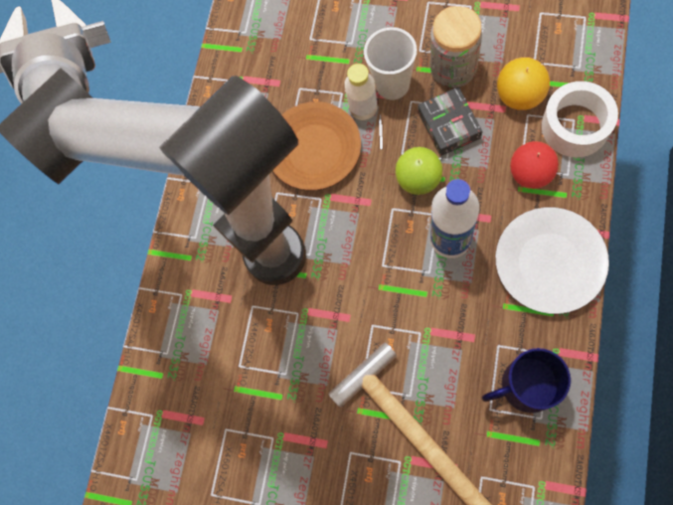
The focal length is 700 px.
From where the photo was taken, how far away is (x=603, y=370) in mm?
1743

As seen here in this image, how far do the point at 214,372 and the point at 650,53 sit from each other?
1.58 metres

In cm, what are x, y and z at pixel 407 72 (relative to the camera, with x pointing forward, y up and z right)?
(106.0, 27.1, 10.6)

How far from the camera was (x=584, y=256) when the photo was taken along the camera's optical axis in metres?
1.03

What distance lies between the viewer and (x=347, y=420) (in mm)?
1010

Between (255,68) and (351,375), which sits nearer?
(351,375)

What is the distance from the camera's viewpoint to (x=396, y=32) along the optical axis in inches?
42.04

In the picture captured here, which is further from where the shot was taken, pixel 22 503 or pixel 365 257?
pixel 22 503

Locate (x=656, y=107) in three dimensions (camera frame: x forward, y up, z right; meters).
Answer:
(1.920, 0.396, 0.877)

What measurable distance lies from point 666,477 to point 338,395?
3.096 feet

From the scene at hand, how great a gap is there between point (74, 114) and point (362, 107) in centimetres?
57.3

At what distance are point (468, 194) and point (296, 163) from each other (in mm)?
347

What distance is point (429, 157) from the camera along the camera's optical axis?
104.2 centimetres

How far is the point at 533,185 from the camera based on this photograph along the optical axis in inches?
40.85

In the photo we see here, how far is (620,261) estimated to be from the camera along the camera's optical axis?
5.949ft

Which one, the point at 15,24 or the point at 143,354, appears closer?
the point at 15,24

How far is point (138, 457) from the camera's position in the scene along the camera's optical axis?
3.374 feet
